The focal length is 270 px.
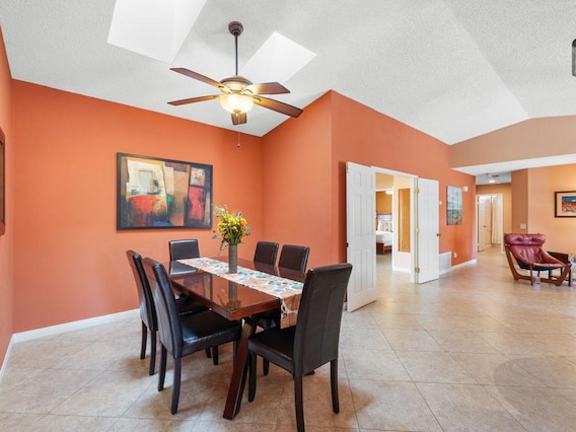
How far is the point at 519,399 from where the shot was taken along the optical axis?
1.87m

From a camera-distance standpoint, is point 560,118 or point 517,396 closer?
point 517,396

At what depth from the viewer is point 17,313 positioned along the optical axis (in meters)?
2.86

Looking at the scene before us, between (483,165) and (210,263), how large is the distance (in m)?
6.02

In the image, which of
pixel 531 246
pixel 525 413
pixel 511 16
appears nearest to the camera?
pixel 525 413

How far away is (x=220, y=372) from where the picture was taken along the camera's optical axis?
2.29 meters

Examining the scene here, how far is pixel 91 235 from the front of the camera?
3264mm

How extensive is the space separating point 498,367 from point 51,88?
5.19m

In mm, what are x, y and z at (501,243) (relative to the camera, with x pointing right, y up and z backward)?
(8145, -1063, -10164)

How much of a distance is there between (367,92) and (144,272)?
345cm

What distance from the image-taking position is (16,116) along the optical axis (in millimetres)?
2877

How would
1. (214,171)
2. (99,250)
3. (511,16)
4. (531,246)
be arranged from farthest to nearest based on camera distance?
(531,246), (214,171), (99,250), (511,16)

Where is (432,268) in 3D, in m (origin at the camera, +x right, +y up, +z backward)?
(2.84, -1.03, -5.27)

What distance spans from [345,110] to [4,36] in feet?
11.4

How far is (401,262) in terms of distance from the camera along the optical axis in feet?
20.3

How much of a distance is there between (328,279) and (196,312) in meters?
1.54

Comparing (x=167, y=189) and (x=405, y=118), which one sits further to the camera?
(x=405, y=118)

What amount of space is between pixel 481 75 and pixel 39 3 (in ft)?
15.3

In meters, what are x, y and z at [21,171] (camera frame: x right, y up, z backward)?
(-2.76, 0.46, -2.88)

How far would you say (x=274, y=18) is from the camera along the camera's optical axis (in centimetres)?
236

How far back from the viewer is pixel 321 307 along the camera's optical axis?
1595 millimetres

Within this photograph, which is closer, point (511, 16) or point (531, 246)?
point (511, 16)

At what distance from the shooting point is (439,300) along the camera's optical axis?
408 centimetres
